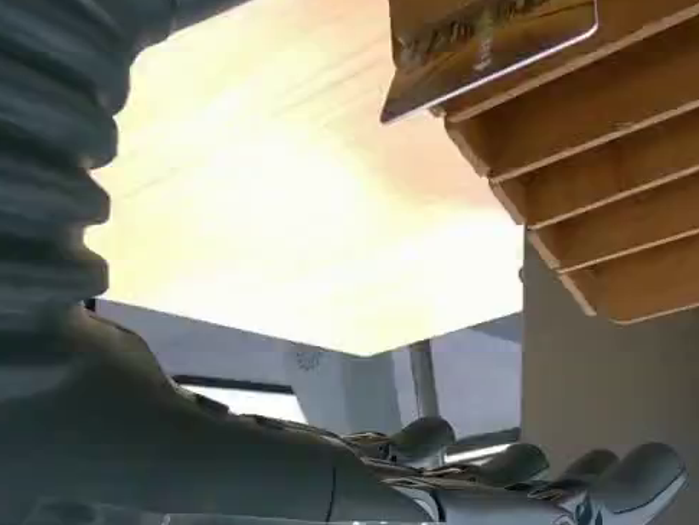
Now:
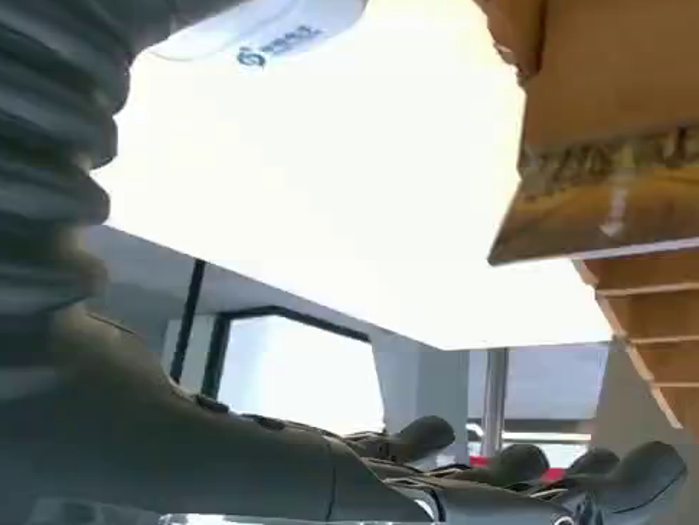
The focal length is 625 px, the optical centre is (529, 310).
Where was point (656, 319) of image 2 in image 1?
[548, 199]
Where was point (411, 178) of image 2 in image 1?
[294, 151]
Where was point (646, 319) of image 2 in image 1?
[539, 201]
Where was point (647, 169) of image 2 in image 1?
[504, 20]
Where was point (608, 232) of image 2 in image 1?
[480, 68]
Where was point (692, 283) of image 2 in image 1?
[570, 148]
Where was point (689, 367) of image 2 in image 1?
[587, 245]
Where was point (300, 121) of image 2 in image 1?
[169, 102]
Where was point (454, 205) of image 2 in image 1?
[342, 177]
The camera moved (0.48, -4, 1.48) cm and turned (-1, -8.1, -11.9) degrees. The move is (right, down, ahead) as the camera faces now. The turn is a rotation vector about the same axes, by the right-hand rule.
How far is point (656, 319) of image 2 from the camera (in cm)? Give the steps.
Same point in image 1: (548, 199)
Lens distortion: small
With the camera's turn undone = (548, 199) rotated by (1, 8.1, 11.9) degrees = (661, 201)
Disparity in y = 201 - 319 = -118 px
Pixels from centre = 201 - 310 = -109 px
Depth = (focal length * move down - pixels from centre * move ahead) / disparity = (625 * (-4) - (-109) * 1.48) / (-118) = (-2500 - (-161.32)) / (-118) = -2338.68 / (-118) = 19.8 cm
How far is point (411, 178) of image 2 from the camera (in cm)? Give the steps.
Same point in image 1: (294, 151)
Lens distortion: small
With the camera's turn undone = (294, 151) rotated by (1, 8.1, 11.9) degrees = (426, 111)
Disparity in y = 111 - 178 = -67 px
Pixels from centre = 111 - 310 = -199 px
Depth = (focal length * move down - pixels from centre * move ahead) / disparity = (625 * (-4) - (-199) * 1.48) / (-67) = (-2500 - (-294.52)) / (-67) = -2205.48 / (-67) = 32.9 cm
